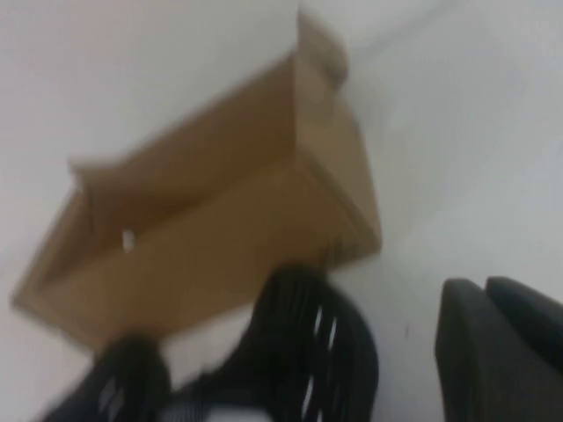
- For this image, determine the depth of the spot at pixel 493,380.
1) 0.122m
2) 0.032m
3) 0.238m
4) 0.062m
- 4)
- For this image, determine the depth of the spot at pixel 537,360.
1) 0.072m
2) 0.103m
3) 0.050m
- 1)
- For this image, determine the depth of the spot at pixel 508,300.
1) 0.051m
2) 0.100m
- 2)
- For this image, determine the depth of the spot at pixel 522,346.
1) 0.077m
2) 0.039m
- 1)
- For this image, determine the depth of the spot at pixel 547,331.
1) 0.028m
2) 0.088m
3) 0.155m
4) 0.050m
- 2)
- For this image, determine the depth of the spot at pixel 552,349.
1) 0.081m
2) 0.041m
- 1)
